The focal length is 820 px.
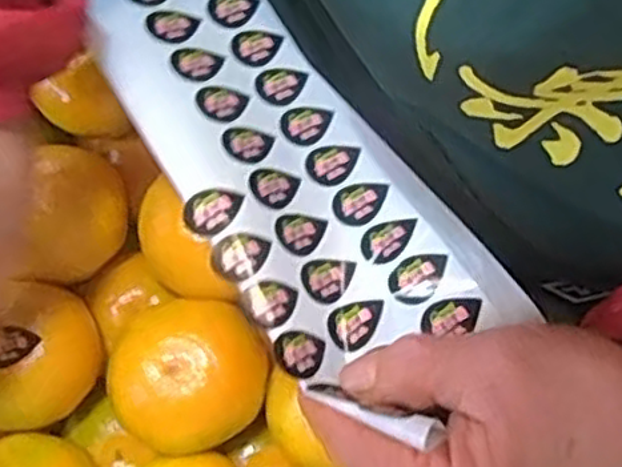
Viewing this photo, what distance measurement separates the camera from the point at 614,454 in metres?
0.25

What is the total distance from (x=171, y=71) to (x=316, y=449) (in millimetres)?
167

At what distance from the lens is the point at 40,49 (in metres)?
0.29

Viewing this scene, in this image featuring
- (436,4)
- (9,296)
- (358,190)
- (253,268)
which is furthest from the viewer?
(9,296)

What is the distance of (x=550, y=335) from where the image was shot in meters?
0.26

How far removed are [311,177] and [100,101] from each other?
0.14 m

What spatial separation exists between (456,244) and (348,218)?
0.139 ft

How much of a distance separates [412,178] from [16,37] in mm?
150

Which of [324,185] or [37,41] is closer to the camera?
[37,41]

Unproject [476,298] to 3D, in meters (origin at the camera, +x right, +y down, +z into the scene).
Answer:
(0.059, 0.023, 0.288)

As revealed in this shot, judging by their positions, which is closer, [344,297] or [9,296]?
[344,297]

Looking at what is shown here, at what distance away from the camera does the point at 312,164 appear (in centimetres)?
32.0

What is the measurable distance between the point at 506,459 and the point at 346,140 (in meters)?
0.14

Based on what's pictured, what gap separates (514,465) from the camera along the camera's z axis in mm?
247

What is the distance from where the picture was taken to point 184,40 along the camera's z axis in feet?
1.07

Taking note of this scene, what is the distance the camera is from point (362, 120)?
330 millimetres

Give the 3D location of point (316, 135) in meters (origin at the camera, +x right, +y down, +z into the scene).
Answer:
(0.002, -0.039, 0.326)

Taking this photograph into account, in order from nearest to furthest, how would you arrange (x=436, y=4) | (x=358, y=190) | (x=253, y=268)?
(x=436, y=4) < (x=253, y=268) < (x=358, y=190)

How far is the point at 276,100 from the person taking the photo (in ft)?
1.08

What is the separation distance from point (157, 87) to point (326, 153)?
70mm

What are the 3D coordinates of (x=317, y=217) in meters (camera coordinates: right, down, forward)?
(0.003, -0.006, 0.310)

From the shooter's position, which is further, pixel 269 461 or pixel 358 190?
pixel 269 461

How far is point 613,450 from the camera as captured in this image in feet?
0.83
